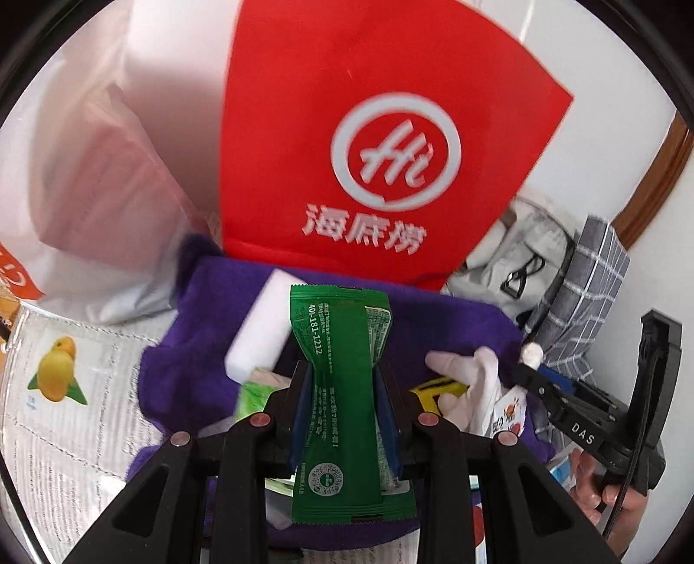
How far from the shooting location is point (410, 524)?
0.14 metres

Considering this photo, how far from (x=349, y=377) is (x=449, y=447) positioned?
60 millimetres

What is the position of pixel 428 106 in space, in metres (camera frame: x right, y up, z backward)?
(0.050, 0.114, -0.119)

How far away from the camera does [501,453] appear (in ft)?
0.19

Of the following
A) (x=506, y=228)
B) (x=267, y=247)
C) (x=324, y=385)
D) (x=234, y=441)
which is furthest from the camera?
(x=506, y=228)

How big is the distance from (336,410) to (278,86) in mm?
168

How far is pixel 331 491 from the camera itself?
9.3cm

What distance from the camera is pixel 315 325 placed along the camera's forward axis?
0.429 ft

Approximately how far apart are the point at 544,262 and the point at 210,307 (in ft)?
1.14

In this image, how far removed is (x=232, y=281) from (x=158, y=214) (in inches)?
3.29

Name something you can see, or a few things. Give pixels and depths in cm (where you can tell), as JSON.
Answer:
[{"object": "pale plastic bag", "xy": [87, 174]}, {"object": "white foam block", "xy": [260, 330], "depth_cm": 16.4}, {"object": "white cloth", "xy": [469, 373], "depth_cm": 19.6}, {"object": "long green sachet", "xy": [338, 347], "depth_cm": 12.4}, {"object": "purple towel", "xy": [208, 304], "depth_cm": 19.1}]

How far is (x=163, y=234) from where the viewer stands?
16.4 cm

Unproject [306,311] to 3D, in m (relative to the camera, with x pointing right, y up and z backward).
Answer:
(-0.018, -0.005, -0.135)

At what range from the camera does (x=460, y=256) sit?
231mm

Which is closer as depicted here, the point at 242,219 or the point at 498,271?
the point at 242,219

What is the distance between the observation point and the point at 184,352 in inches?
6.15

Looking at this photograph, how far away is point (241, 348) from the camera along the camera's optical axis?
15.6 cm

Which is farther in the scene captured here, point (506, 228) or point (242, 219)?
point (506, 228)
